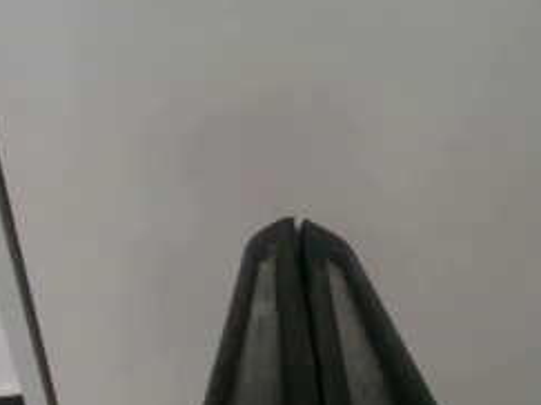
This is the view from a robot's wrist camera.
the spot at pixel (482, 368)-the spot at pixel (154, 103) closer to camera ... the spot at pixel (154, 103)
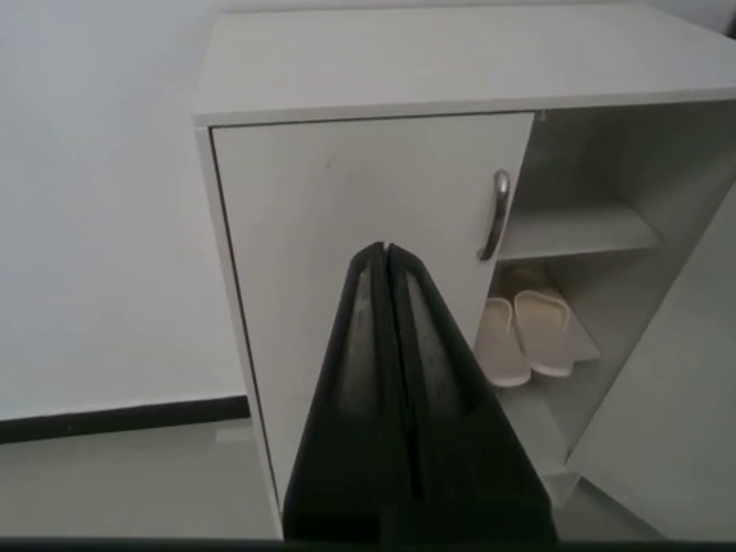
the spot at pixel (563, 163)-the spot at pixel (661, 250) closer to camera ... the spot at pixel (661, 250)
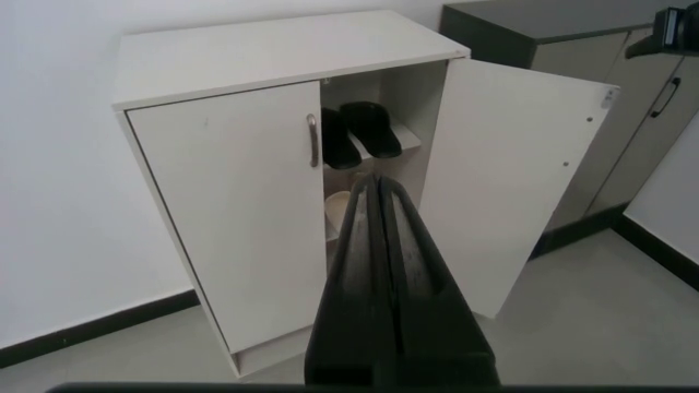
the spot at pixel (372, 30)-the spot at pixel (153, 340) closer to camera ... the spot at pixel (372, 30)
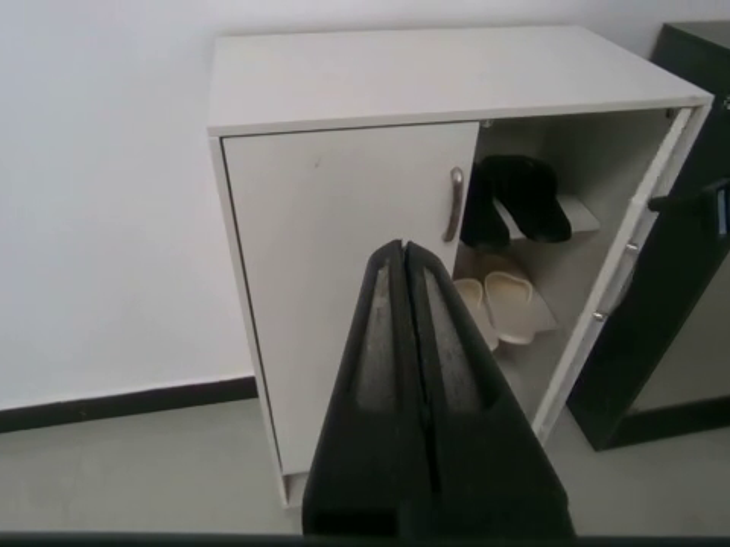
the spot at pixel (181, 187)-the spot at pixel (531, 347) closer to camera ... the spot at pixel (181, 187)
